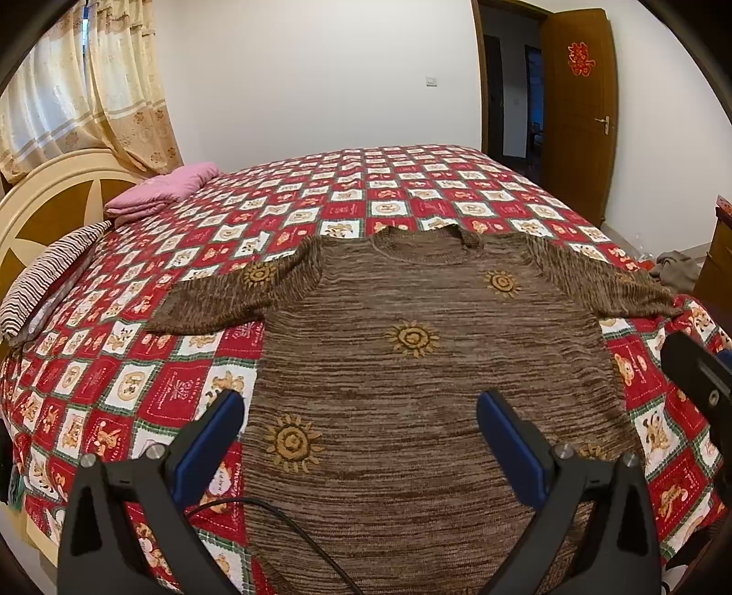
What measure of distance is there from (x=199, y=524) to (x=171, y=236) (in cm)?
68.2

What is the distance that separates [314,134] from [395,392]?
213.1 centimetres

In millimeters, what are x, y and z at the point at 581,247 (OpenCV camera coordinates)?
(391, -113, 372)

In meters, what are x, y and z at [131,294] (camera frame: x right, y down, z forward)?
(-0.438, -0.032, 0.411)

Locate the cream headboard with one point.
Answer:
(41, 205)

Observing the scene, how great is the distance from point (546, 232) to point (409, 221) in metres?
0.259

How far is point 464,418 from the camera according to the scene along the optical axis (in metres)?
0.202

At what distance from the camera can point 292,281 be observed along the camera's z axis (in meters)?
0.354

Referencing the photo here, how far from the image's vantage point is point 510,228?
433mm

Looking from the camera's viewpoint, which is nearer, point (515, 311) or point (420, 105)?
point (515, 311)

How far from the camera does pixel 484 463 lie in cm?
17.0

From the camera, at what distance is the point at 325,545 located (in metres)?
0.142

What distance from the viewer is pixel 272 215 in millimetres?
581

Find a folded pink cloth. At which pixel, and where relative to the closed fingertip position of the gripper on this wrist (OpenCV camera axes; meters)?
[160, 187], offset (-0.856, -0.570, 0.769)

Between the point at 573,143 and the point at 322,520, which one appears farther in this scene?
the point at 573,143

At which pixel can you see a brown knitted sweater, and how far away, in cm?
(412, 380), 23.6 cm

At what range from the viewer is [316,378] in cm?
24.6

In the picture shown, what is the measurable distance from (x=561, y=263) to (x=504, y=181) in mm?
450

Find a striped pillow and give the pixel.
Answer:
[51, 274]

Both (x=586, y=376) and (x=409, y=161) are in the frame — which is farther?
(x=409, y=161)

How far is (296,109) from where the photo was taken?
165.3 centimetres
